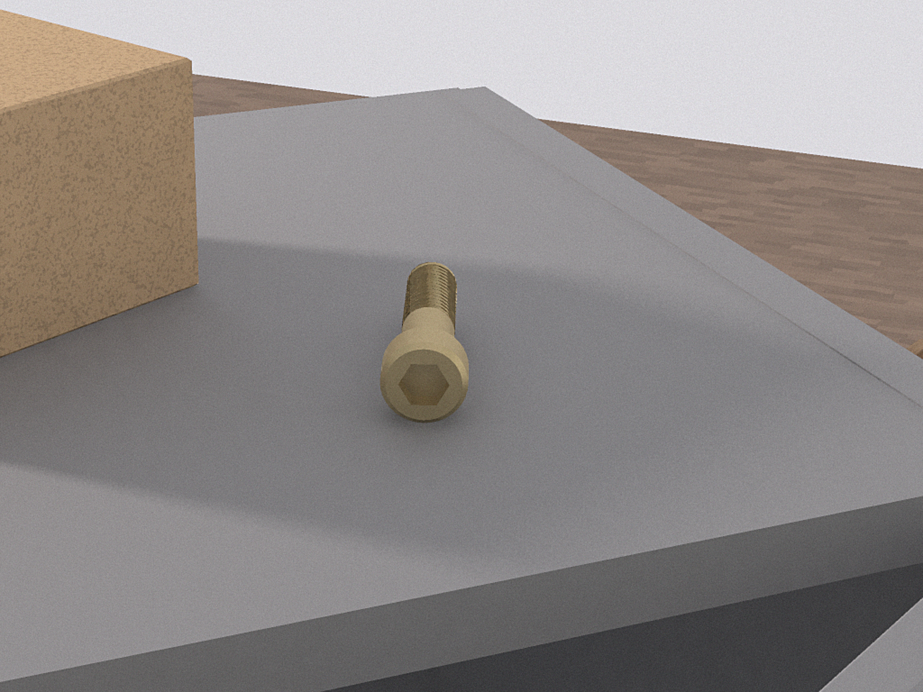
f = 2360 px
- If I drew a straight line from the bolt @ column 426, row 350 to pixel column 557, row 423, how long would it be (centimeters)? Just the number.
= 3.3
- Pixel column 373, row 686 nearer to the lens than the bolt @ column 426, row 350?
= nope
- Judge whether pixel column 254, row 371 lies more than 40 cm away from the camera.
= yep
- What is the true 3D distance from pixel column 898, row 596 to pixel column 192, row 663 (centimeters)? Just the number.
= 18.6
